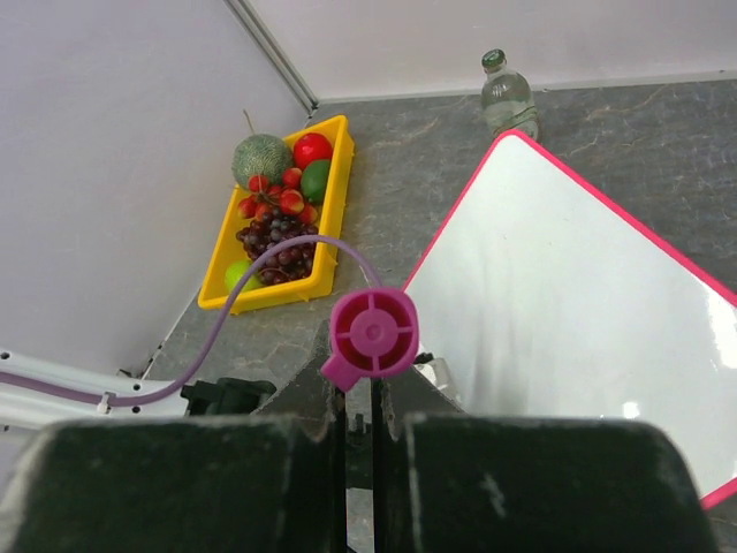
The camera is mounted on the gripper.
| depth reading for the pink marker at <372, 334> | 9.0 cm. |
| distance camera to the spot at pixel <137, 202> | 83.8 cm. |
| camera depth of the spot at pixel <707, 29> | 55.9 cm. |
